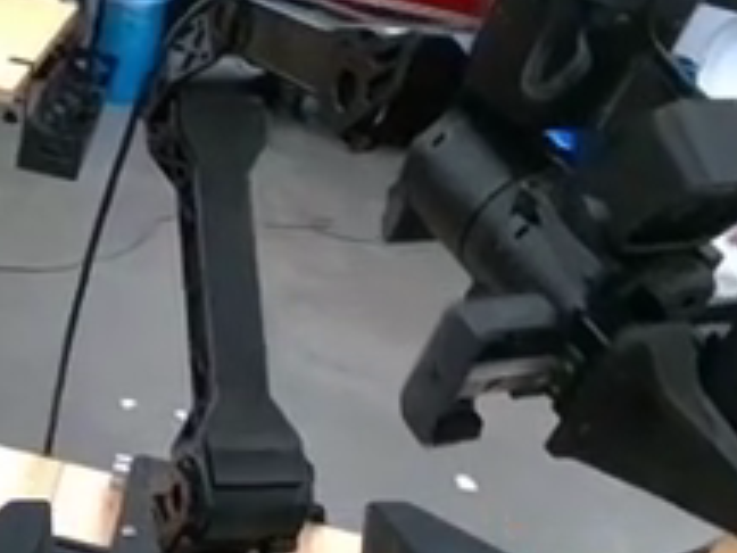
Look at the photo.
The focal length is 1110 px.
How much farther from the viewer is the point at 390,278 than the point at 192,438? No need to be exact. Something like 10 feet.
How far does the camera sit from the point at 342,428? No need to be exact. The camera is 9 feet from the point at 342,428.
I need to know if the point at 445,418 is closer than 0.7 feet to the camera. No.
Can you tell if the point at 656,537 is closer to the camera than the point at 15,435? No.
